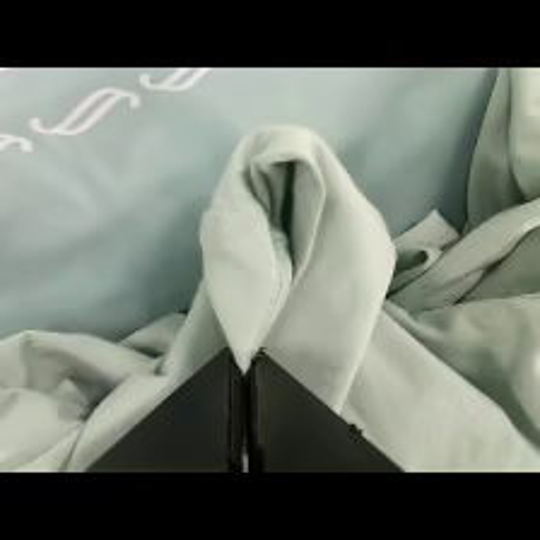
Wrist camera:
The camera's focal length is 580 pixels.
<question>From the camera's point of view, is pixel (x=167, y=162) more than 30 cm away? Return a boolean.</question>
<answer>false</answer>
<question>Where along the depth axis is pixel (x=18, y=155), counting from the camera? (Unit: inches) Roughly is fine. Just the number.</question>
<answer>7</answer>
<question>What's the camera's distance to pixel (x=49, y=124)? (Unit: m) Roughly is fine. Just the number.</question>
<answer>0.18</answer>
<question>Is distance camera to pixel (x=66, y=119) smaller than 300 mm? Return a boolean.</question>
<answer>true</answer>
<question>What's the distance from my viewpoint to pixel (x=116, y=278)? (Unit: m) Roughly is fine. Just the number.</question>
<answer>0.21</answer>
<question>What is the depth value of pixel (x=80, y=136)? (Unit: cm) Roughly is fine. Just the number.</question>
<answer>18</answer>
